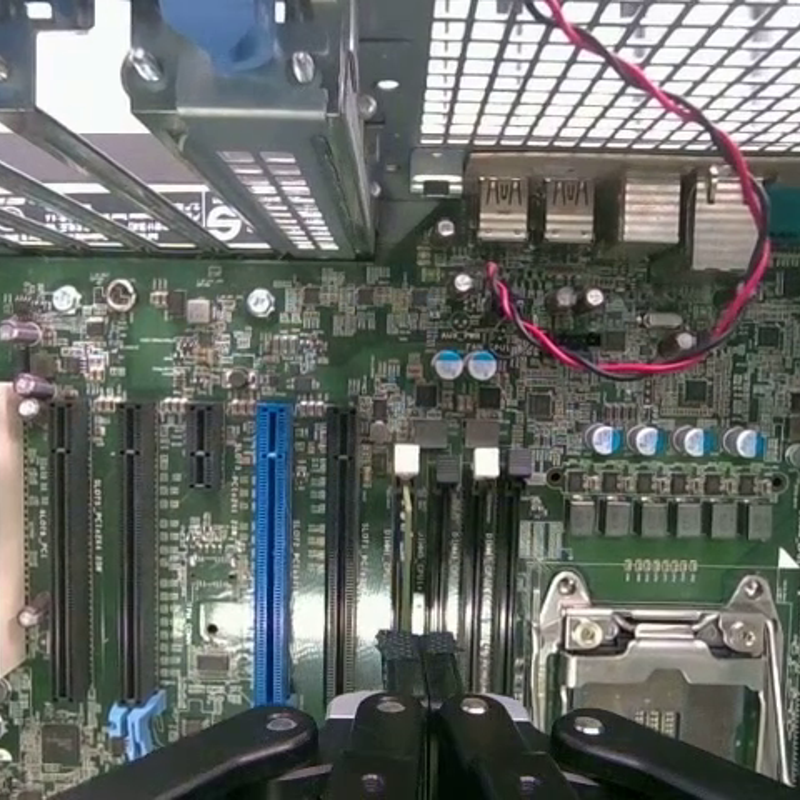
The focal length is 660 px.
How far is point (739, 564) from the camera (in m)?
0.197
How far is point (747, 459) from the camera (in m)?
0.195
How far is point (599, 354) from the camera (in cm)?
19.5
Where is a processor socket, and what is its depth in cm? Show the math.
Location: (695, 674)
Edges: (532, 669), (782, 678)
Size in pixels = √((782 − 532)² + (678 − 669)²) = 250 px
Actual size ≈ 7.4 cm
Depth = focal length × actual size ÷ size in pixels = 660 × 7.4 ÷ 250 = 19.5 cm
